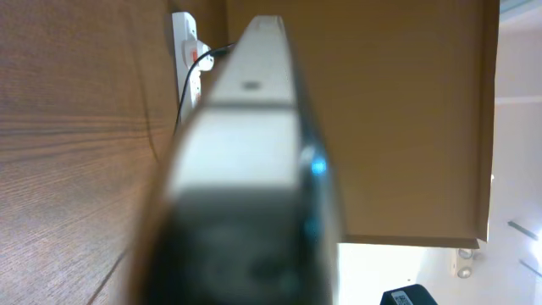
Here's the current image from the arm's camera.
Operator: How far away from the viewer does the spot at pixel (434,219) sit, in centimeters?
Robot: It's 87.7 centimeters away.
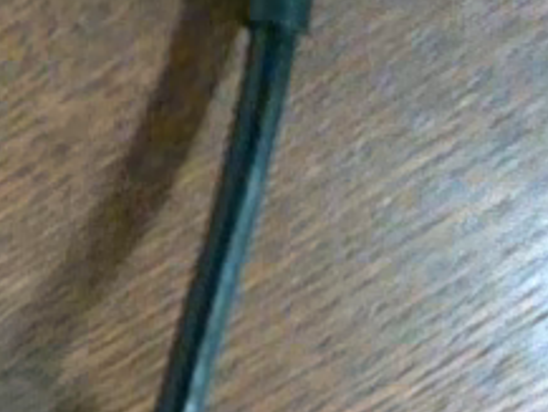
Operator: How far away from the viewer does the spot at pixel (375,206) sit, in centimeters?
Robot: It's 9.3 centimeters away.
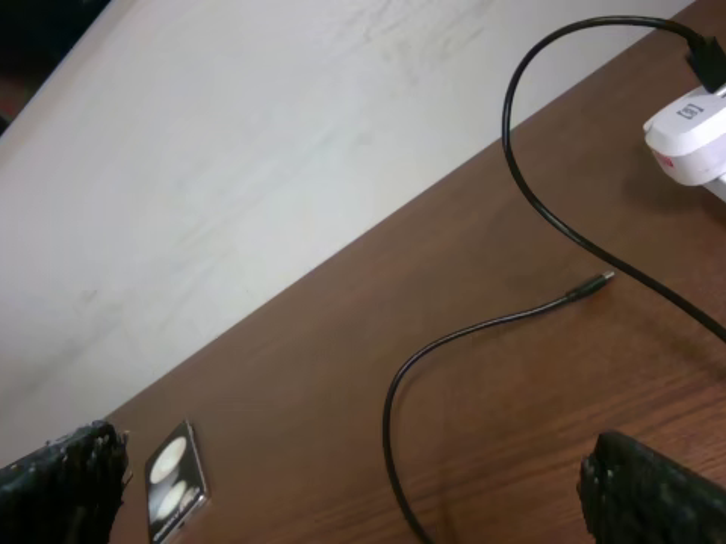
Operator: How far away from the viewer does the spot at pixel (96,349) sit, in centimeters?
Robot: It's 77.0 centimeters away.
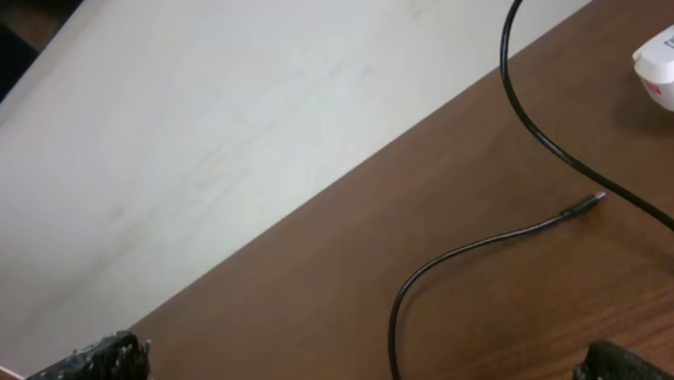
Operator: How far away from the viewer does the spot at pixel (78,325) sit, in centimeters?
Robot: It's 88.7 centimeters away.
